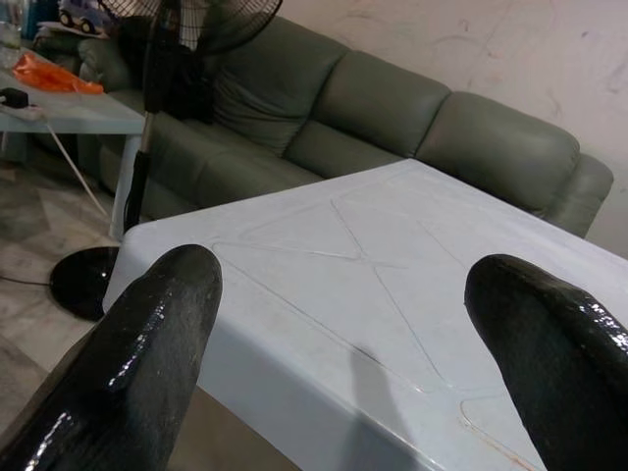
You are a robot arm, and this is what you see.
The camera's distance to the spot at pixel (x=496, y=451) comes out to 0.173 meters.
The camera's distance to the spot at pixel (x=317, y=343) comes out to 0.191 meters.
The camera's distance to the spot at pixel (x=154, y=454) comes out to 0.066 meters.
